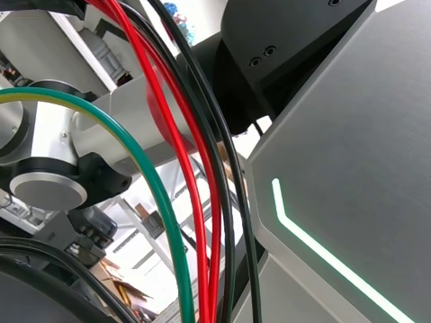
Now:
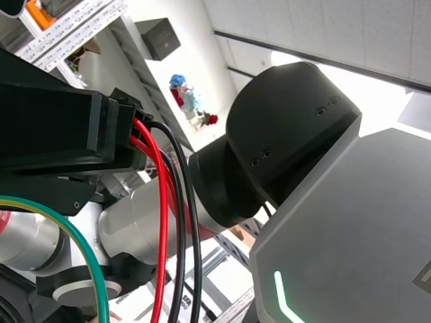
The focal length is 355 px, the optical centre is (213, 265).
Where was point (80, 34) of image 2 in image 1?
out of view
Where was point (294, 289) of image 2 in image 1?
[294, 196]
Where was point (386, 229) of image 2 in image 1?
[403, 118]
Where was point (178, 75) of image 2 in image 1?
[170, 3]
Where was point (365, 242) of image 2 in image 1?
[378, 135]
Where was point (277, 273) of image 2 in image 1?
[275, 180]
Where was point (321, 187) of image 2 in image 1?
[328, 78]
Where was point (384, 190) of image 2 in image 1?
[403, 72]
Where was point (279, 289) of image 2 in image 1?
[277, 198]
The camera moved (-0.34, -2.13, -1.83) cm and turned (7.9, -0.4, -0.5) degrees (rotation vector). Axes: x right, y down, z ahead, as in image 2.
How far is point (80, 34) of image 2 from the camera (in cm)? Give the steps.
In image 1: out of view, so can't triangulate
Depth by eye ≈ 199.7 cm
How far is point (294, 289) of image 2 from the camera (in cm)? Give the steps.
In image 1: (294, 196)
Lens distortion: small
Without the rotation = (294, 196) rotated by (-7.9, 0.4, 0.5) degrees = (296, 246)
Disparity in y = 246 − 289 = -43 px
Pixels from centre = 246 − 265 = -19 px
Depth = (focal length × move down − pixels from centre × move ahead) ÷ disparity = (355 × (-2.13) − (-19) × (-1.83)) ÷ (-43) = (-756.15 − 34.77) ÷ (-43) = -790.92 ÷ (-43) = 18.4 cm
